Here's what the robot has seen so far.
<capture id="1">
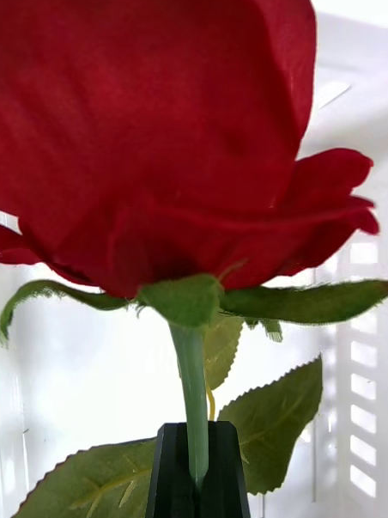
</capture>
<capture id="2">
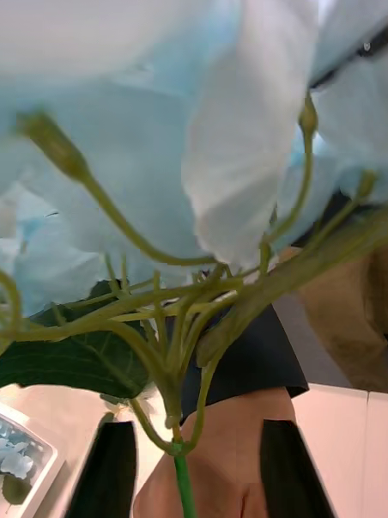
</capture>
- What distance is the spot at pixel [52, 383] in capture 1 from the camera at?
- About 20.6cm from the camera.
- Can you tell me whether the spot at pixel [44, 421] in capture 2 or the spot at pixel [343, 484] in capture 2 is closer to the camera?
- It looks like the spot at pixel [343, 484] in capture 2 is nearer.
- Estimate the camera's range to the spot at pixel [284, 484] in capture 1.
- It's roughly 26.0cm from the lens.
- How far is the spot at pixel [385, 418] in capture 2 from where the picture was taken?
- The spot at pixel [385, 418] in capture 2 sits about 41.0cm away.
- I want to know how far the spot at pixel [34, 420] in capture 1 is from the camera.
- It's roughly 20.4cm from the lens.
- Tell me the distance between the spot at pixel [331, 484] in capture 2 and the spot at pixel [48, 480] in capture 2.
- About 42.7cm apart.
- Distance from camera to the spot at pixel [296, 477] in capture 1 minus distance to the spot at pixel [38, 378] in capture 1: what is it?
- The gap is 5.8cm.
